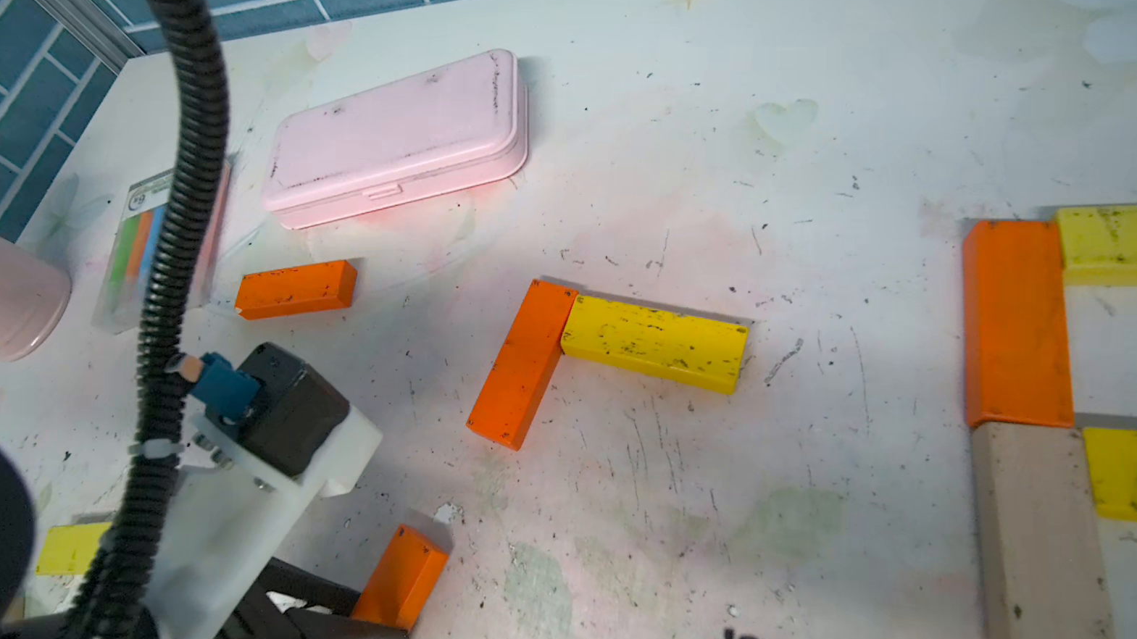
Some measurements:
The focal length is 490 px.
Compute the norm of the vector from the yellow block at (653, 340) to the upright orange block at (1014, 322).
Answer:
14.7 cm
Roughly how long would you say the upright orange block at (1014, 322) is?
Answer:
8.8 cm
What is the distance between the chalk pack at (133, 253) and the tan block at (1039, 562), measured point to point?
Answer:
59.0 cm
hey which is further back, the tan block at (1039, 562) or the upright orange block at (1014, 322)
Answer:
the upright orange block
